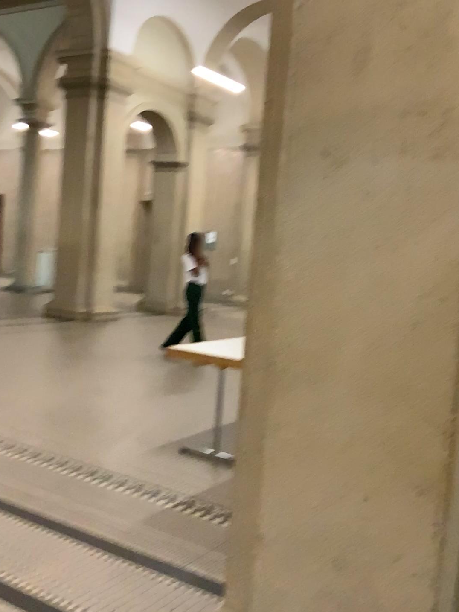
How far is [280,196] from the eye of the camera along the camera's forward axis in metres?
1.97

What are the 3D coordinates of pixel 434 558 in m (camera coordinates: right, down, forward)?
(0.52, 0.64, 1.76)

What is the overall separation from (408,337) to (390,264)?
198mm

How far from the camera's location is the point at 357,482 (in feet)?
6.07

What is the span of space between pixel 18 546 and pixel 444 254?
249 centimetres

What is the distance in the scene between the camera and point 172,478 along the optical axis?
14.1 feet

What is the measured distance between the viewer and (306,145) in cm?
190

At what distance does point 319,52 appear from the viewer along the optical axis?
73.6 inches

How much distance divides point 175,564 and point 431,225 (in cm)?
212

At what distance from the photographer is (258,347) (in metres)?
2.03

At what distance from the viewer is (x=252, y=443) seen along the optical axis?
2092 millimetres

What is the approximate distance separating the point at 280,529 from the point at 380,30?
1.40 m

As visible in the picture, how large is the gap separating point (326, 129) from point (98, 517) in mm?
2574

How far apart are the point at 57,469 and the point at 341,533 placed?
2.85 meters

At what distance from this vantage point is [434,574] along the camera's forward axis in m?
1.76

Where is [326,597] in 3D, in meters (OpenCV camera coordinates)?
(0.27, 0.80, 1.91)

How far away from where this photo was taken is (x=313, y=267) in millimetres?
1903

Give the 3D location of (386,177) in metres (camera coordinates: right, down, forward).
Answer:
(0.41, -0.34, 1.78)
